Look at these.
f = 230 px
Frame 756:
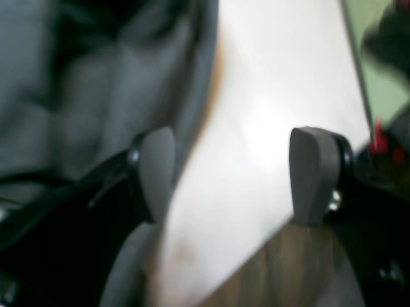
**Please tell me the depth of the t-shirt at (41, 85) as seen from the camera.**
about 6.4 in

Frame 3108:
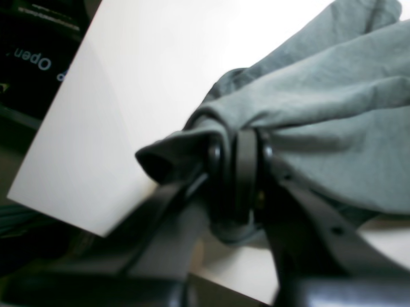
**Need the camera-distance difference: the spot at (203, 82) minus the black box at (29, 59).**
about -20.5 in

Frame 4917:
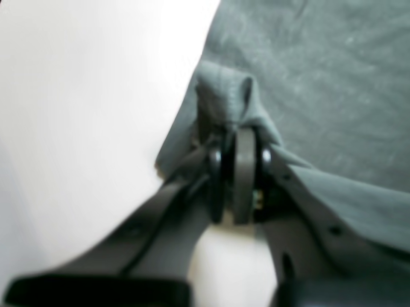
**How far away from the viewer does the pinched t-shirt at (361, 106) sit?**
about 6.9 in

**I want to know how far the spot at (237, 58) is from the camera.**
about 7.2 in

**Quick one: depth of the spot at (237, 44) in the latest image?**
about 7.2 in

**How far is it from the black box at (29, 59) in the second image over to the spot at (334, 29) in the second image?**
about 35.0 in

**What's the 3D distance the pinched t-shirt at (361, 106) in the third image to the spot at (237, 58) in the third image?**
about 4.3 in

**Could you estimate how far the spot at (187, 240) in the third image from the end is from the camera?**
about 7.7 in

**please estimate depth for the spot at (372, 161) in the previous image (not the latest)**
about 8.1 in

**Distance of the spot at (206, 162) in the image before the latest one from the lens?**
about 3.7 in

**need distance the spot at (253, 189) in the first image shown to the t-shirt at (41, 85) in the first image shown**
about 7.3 in

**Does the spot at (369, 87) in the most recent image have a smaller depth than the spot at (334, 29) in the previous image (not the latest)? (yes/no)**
yes

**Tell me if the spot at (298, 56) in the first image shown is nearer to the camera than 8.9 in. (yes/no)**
no

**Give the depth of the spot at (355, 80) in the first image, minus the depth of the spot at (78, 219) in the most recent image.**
5.3 in

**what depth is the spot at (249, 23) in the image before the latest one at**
about 10.6 in

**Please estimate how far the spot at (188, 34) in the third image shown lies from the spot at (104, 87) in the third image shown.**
about 3.4 in

